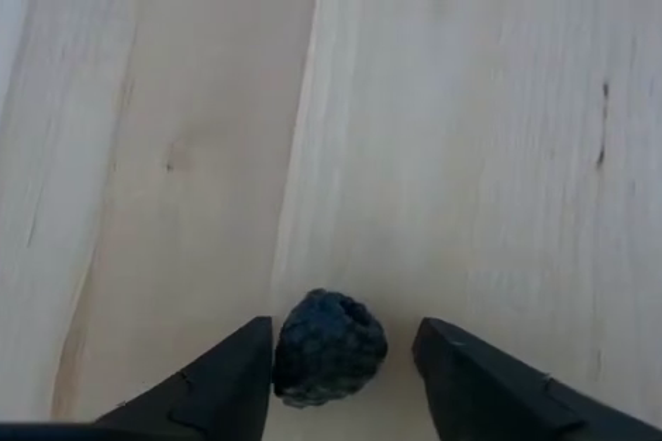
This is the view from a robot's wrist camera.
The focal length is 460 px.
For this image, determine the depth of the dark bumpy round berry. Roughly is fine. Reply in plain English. The distance between the lens and the dark bumpy round berry is 94 millimeters.
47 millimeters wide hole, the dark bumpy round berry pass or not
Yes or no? Yes.
